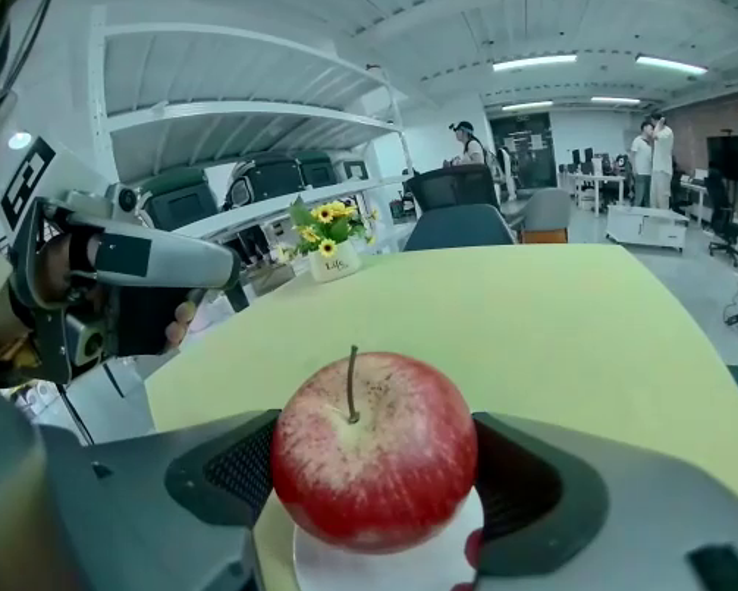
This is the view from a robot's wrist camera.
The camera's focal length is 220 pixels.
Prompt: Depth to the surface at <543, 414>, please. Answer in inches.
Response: About 5.1 inches from the camera.

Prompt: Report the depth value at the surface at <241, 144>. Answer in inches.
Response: 41.0 inches from the camera.

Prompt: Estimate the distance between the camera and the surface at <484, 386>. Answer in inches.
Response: That's 6.7 inches.

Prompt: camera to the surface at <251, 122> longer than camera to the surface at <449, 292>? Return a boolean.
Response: True

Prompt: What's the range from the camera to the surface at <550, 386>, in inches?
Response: The camera is 5.7 inches from the surface at <550, 386>.

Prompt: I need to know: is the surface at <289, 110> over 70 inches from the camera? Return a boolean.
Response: False

